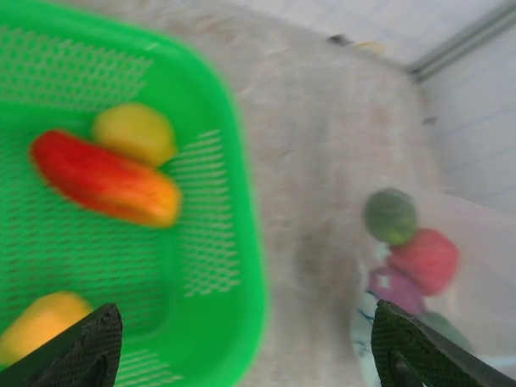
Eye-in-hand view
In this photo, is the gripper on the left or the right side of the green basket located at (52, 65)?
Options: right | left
right
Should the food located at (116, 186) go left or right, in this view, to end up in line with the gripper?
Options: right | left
right
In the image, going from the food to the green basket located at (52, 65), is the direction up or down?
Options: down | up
up
